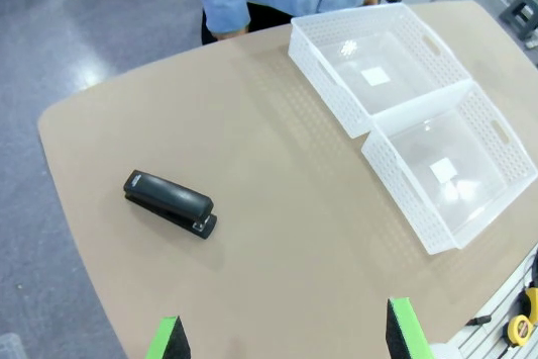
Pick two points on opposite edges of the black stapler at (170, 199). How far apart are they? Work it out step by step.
Actual size ≈ 12.0 cm
Edges: (128, 179), (215, 222)
Size in pixels = √((215 − 128)² + (222 − 179)²) = 97 px
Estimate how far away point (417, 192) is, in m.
0.455
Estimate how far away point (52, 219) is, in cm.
133.8
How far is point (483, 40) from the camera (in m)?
0.767
